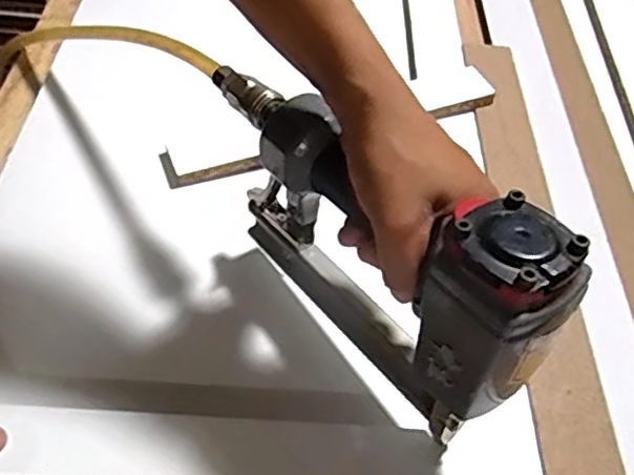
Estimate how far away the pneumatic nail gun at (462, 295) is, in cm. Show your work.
Endpoints: (220, 67), (515, 394)
True span ≈ 25.8 cm
Apparent span = √((515 - 220)² + (394 - 67)²) = 440 px
Focal length ≈ 680 px
Depth = focal length × true span / apparent span = 680 × 25.8 / 440 = 39.9 cm
